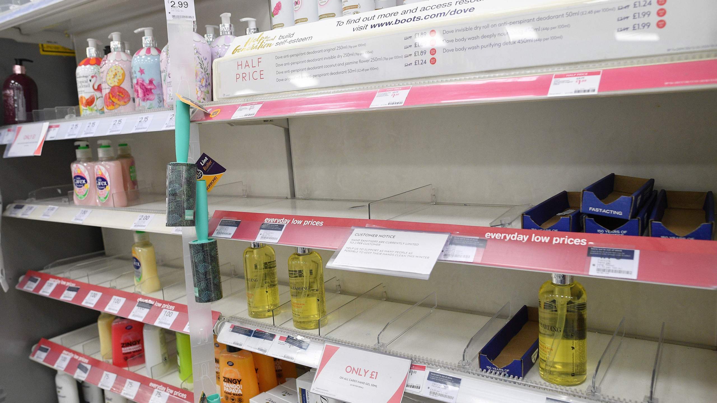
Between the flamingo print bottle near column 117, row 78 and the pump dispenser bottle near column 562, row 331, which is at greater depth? The flamingo print bottle
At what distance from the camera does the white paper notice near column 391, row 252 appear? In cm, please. 104.4 cm
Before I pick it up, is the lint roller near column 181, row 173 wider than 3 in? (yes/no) No
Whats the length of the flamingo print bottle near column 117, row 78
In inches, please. 8.0 in
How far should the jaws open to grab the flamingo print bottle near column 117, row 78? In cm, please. 7.6 cm
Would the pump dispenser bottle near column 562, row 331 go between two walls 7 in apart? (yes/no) Yes
